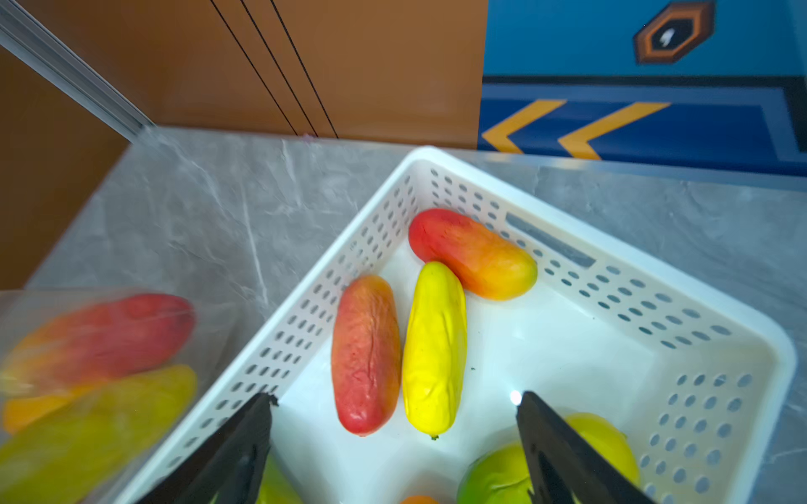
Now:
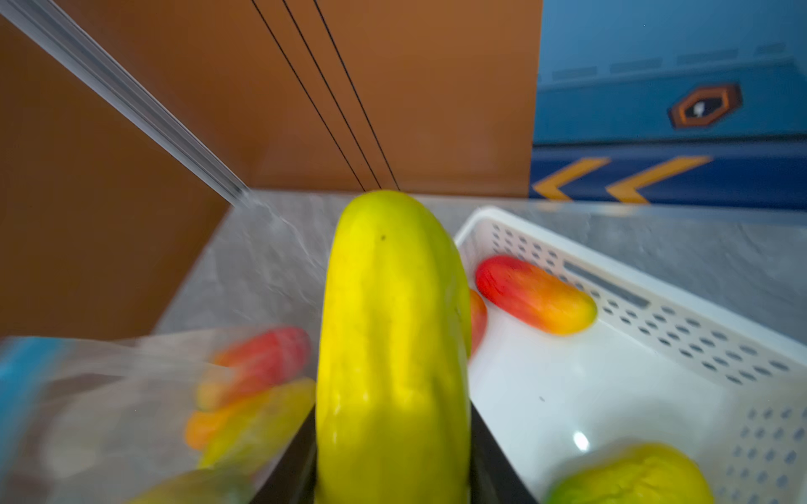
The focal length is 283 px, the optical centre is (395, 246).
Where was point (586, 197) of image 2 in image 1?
[538, 150]
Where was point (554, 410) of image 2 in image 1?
[485, 381]
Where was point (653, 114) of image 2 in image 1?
[618, 41]
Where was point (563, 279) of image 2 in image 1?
[505, 236]
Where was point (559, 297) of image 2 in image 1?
[498, 258]
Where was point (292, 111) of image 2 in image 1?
[183, 8]
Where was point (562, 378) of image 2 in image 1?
[496, 346]
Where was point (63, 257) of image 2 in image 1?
out of view
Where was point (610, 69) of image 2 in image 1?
out of view
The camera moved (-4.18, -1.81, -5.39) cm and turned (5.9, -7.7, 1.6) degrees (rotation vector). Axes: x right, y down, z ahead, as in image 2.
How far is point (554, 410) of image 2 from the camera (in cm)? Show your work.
Same point in image 1: (485, 381)
Lens distortion: small, but non-square pixels can throw off triangulation
Depth by eye ~ 26.9 cm
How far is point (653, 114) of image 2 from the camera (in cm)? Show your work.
Same point in image 1: (618, 41)
Lens distortion: small, but non-square pixels can throw off triangulation
Depth by eye ~ 26.5 cm
